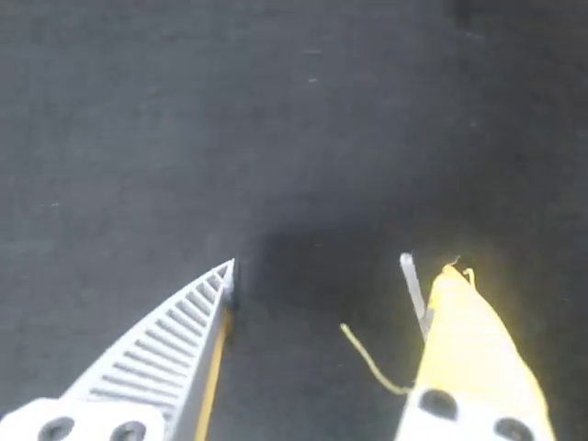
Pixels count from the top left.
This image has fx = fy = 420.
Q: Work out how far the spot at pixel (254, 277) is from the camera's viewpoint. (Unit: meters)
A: 0.14 meters
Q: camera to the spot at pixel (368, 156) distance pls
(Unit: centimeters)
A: 13 centimeters
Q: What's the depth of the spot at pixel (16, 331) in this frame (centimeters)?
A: 14 centimeters
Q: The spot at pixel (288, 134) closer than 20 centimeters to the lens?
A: yep
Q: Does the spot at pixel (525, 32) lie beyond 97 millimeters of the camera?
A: yep
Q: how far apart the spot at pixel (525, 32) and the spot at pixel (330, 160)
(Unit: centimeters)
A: 7 centimeters
